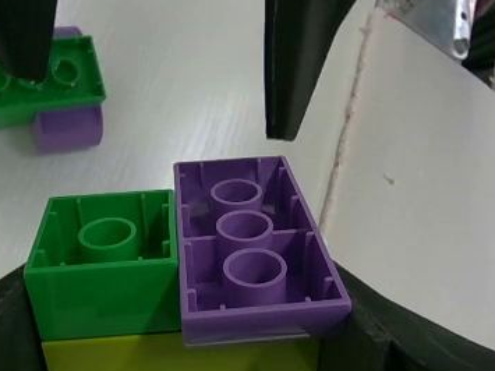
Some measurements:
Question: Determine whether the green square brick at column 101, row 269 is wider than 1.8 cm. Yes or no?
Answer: Yes

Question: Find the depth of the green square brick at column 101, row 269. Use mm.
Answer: I'd estimate 116 mm.

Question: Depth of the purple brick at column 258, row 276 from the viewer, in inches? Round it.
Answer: About 5 in from the camera.

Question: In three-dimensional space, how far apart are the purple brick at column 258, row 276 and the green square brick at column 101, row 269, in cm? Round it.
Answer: Roughly 3 cm in a straight line.

